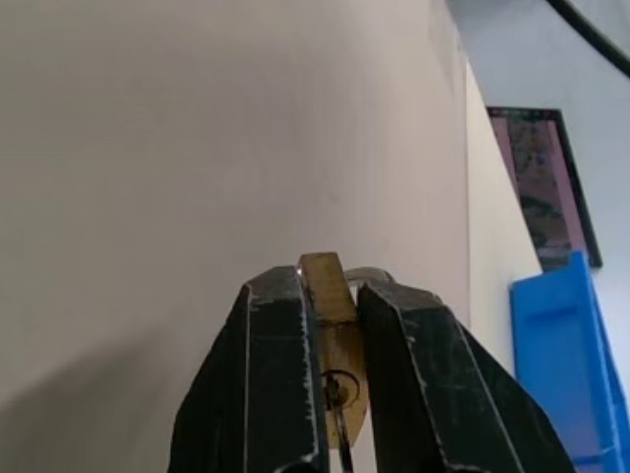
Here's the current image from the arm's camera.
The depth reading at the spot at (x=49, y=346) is 110 mm.
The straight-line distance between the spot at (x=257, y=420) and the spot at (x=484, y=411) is 23 mm.
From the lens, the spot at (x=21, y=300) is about 107 mm away.
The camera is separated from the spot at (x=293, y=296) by 86 mm.
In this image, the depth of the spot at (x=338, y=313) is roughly 97 mm.
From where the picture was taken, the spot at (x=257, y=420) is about 64 mm away.
